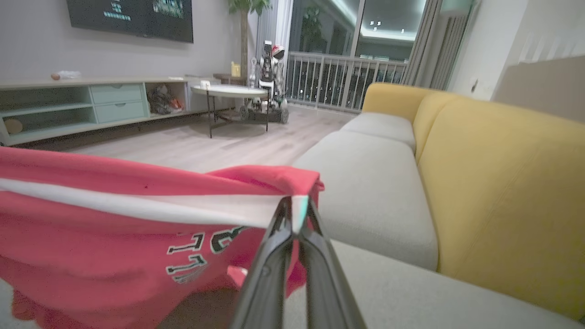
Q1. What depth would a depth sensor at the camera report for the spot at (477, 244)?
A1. 1.6 feet.

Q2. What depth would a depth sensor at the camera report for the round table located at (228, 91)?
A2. 6.7 feet.

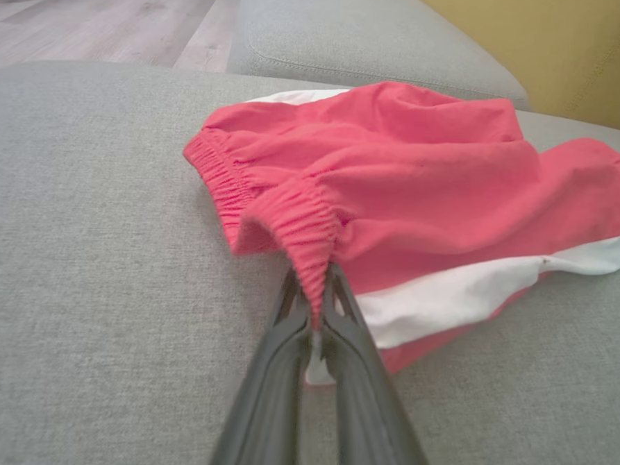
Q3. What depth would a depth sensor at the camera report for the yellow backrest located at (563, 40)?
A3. 1.9 feet.

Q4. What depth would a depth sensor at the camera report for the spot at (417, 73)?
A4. 1.8 feet.

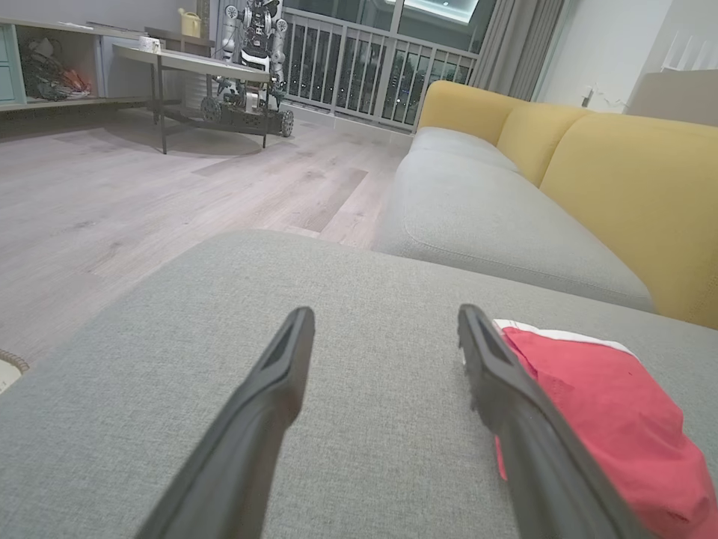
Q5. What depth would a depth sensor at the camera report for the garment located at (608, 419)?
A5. 0.8 feet.

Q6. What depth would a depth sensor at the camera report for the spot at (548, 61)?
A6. 8.9 feet.

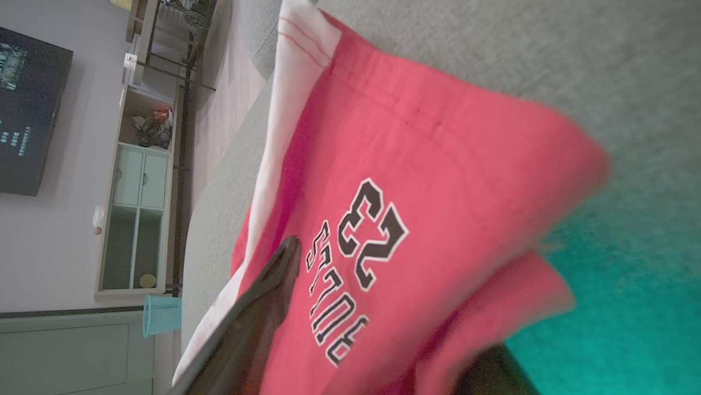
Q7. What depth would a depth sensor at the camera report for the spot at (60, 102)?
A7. 6.0 feet.

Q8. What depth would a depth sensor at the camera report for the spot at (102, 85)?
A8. 6.6 feet.

